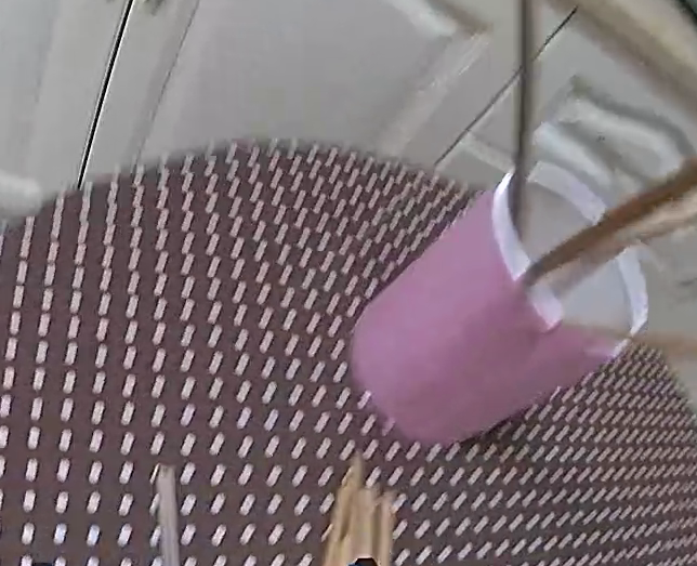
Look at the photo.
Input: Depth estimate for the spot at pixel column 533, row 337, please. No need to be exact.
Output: About 23 cm.
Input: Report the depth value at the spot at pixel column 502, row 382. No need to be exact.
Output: Estimated at 25 cm.
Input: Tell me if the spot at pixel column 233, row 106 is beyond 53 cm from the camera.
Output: Yes.
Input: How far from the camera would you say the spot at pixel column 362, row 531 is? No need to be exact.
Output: I'd say 26 cm.
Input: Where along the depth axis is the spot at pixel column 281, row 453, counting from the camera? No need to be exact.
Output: Looks like 26 cm.
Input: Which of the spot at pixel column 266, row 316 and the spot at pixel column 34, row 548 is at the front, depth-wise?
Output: The spot at pixel column 34, row 548 is in front.
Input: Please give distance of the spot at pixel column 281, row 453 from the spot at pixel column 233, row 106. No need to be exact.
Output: 59 cm or so.
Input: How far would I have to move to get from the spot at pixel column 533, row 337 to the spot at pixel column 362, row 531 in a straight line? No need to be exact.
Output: Close to 10 cm.
